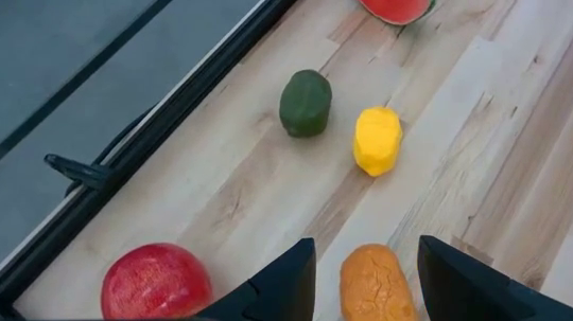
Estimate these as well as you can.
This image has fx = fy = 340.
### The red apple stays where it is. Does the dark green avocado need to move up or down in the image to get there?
down

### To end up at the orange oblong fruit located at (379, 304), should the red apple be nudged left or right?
right

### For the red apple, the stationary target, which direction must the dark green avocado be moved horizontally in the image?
left

